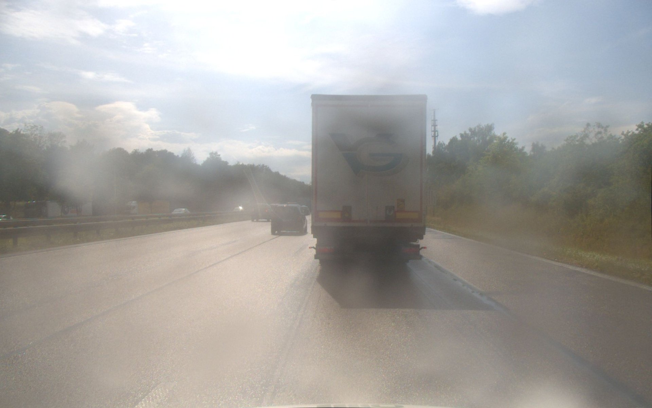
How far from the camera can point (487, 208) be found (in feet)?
180

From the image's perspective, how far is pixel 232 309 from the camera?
796 cm

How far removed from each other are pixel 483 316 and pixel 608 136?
1239 inches

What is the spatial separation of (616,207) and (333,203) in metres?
22.1

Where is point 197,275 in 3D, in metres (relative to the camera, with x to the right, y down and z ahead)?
(-2.82, 1.50, 11.57)

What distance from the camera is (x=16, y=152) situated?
6671 centimetres

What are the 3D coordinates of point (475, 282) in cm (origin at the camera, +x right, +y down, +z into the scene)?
(292, 157, 1113)

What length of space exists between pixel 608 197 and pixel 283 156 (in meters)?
23.4

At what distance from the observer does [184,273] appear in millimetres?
11829

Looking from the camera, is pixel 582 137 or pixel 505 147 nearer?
pixel 582 137

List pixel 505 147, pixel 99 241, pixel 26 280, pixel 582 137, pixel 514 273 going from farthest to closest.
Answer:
pixel 505 147 → pixel 582 137 → pixel 99 241 → pixel 514 273 → pixel 26 280

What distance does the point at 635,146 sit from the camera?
27457 mm

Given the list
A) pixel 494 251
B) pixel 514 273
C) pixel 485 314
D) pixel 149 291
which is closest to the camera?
pixel 485 314

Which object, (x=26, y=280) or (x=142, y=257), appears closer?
(x=26, y=280)

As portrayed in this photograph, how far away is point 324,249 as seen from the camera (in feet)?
40.1

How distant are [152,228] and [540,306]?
24298 mm

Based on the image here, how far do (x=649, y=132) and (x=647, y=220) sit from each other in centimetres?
432

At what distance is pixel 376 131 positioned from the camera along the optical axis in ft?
39.5

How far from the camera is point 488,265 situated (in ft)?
46.4

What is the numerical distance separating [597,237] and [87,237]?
22849 mm

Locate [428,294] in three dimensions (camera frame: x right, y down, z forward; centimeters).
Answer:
(167, 154, 944)

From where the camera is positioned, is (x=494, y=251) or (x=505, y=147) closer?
(x=494, y=251)

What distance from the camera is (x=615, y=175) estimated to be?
29850 millimetres
